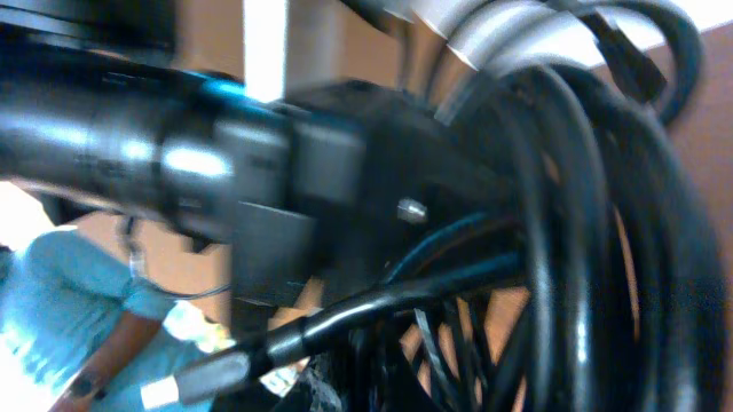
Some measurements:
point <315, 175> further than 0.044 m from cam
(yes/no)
Yes.
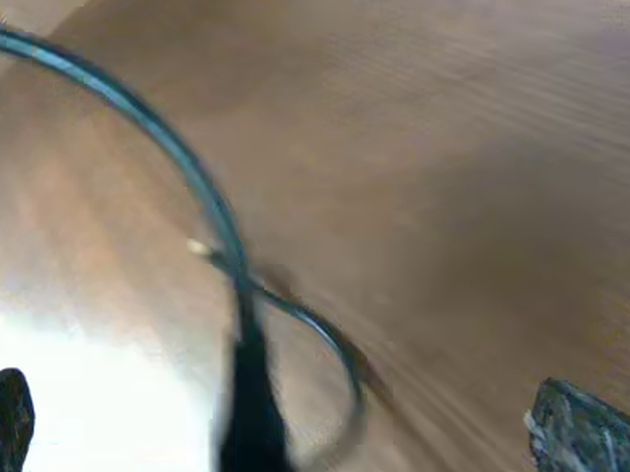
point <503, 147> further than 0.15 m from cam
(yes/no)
Yes.
